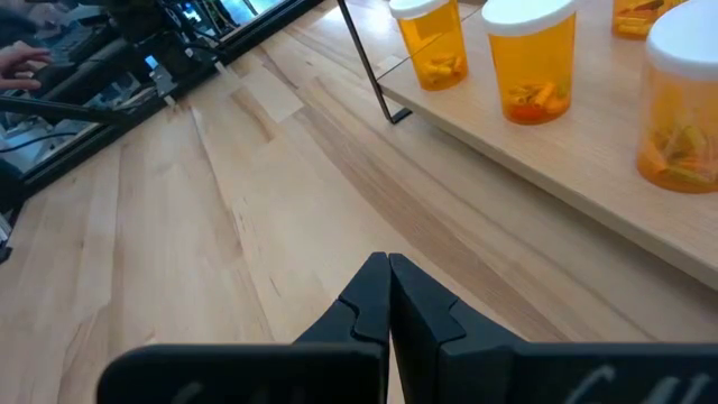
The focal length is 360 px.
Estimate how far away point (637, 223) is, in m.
0.158
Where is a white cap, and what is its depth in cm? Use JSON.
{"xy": [514, 17], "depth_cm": 17.9}
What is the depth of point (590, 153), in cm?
19.0
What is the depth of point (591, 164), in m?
0.186
